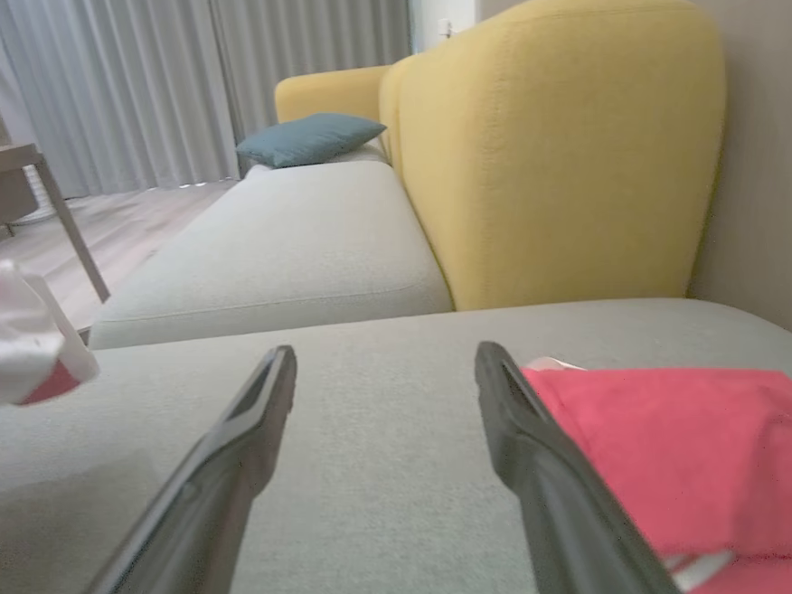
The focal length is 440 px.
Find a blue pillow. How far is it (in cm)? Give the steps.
Position in the image: (319, 136)
Endpoints: (247, 157), (375, 122)
Span in the image = sqrt((375 - 247)^2 + (157 - 122)^2) = 133 px
Actual span: about 52.8 cm
Distance from the camera = focal length * actual span / span in the image = 440 * 52.8 / 133 = 174.7 cm
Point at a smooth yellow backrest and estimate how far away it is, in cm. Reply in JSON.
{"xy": [561, 104], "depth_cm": 48.6}
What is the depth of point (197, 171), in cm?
367.8
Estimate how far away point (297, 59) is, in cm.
333.8
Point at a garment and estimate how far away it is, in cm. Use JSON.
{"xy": [737, 470], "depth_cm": 21.6}
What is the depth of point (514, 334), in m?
0.428
